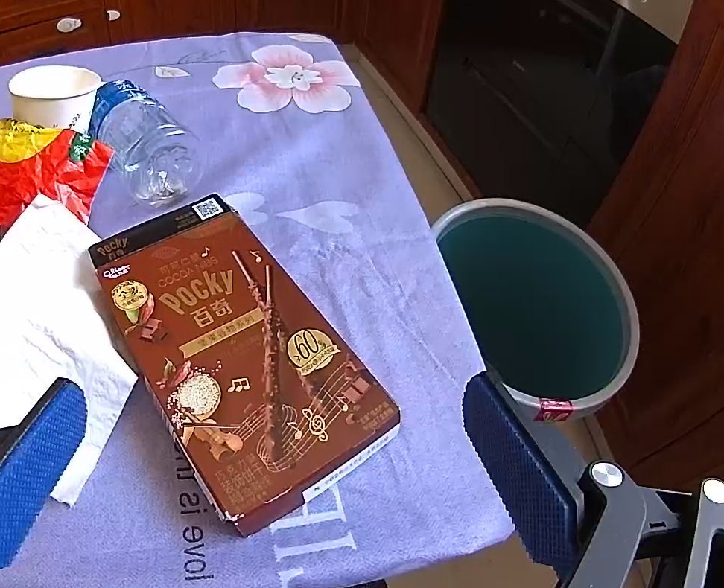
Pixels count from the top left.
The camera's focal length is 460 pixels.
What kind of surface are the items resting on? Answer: A table with a purple floral cloth
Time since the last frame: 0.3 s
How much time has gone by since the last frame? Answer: 0.3 seconds have passed since the last frame.
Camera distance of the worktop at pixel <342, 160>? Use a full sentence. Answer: In camera coordinates, the worktop at pixel <342, 160> has a depth of 37.5 cm.
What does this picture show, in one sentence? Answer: A gripper is held over a table with a purple floral cover, where a Pocky box sits among a bottle, a cup and some wrappings, with an open bin beside it.
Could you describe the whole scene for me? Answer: A brown Pocky box lies on a table covered with a purple floral cloth, near a clear plastic bottle, a paper cup, a red and yellow wrapper and a white sheet that looks like paper or tissue. An open bin with a dark green inside stands on the floor beside the table, with reddish-brown wooden cabinets behind. Two blue gripper pads reach in from the lower edges of the view.
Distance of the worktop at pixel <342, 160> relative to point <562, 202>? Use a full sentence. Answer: A straight line from point <562, 202> to the worktop at pixel <342, 160> would be 51.8 cm long.
